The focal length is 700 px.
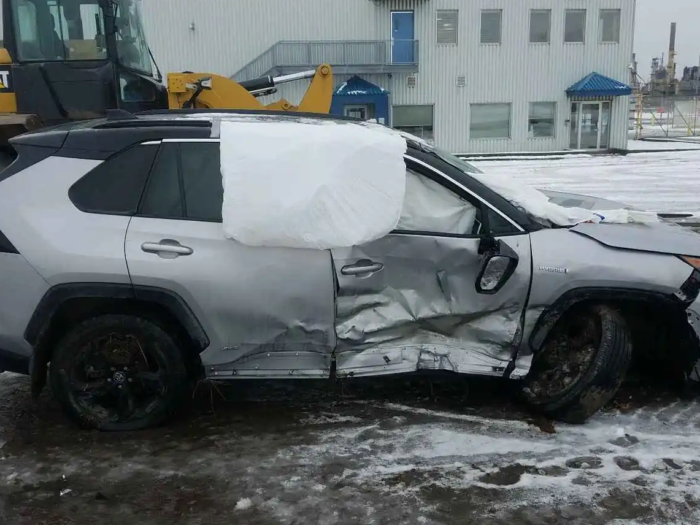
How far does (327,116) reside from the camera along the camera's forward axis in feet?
17.0

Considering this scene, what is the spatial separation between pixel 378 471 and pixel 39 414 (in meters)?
2.27

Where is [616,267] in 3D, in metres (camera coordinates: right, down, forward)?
(1.53, 0.03, 3.97)

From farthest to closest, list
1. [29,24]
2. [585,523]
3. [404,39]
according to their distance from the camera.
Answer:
[404,39]
[29,24]
[585,523]

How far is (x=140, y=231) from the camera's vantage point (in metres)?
3.93

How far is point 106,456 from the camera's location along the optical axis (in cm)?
384

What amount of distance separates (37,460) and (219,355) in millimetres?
1131

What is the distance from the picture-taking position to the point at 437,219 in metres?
4.09

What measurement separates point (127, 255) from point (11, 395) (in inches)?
65.5

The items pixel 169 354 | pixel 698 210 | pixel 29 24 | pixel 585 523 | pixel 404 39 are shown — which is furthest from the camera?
pixel 404 39

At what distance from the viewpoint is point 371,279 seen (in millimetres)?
4001

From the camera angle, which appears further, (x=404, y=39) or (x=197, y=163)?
(x=404, y=39)

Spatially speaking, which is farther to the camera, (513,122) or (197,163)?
(513,122)

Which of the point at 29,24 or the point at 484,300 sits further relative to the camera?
the point at 29,24

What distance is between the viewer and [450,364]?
4056 mm

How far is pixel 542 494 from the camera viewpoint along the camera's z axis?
134 inches

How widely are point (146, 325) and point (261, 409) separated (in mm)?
980

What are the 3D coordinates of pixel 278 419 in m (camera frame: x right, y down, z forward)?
(-0.44, 0.97, 4.29)

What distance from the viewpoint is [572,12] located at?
28.6 m

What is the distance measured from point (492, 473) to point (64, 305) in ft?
8.27

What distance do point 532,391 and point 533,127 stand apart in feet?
88.8

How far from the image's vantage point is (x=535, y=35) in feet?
93.9

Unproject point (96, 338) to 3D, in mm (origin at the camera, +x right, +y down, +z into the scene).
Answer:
(-1433, 430, 3947)
